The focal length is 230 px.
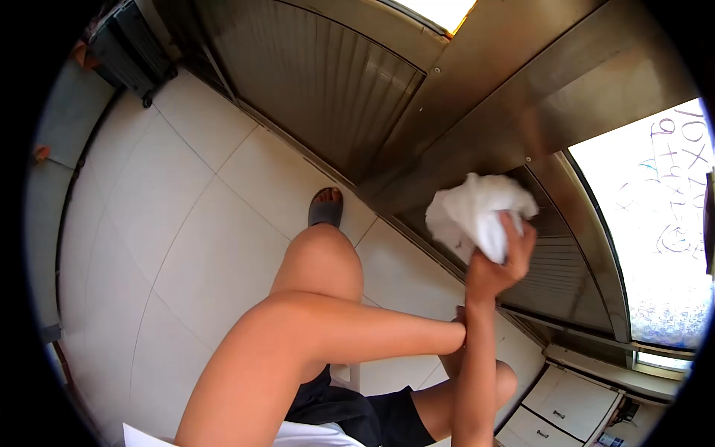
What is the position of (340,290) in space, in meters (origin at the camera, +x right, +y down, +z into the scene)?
(-0.036, 0.074, 0.244)

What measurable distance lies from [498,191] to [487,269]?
0.108 metres

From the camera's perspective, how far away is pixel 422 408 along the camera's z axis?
0.346 m

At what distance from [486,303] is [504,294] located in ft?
1.999

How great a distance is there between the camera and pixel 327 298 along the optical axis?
22.8cm

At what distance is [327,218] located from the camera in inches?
29.37

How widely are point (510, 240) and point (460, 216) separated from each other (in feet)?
0.246

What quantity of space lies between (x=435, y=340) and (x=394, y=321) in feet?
0.255

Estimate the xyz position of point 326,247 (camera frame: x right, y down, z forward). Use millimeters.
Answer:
(-56, 28, 266)

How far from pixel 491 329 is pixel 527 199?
19.8 cm

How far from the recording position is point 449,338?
0.942 feet

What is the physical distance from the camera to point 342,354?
0.645ft

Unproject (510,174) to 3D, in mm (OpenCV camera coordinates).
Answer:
(166, -60, 240)

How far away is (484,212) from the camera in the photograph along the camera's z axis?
0.238 metres

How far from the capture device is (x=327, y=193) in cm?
75.5

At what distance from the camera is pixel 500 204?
0.234m

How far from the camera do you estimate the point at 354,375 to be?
61.3cm
